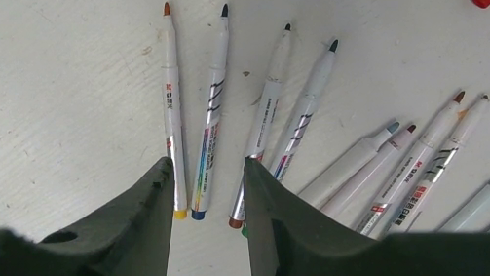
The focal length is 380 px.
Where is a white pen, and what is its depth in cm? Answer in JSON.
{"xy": [202, 193], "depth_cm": 24.5}
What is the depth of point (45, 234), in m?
0.271
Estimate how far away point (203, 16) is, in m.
0.217
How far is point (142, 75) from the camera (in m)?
0.230
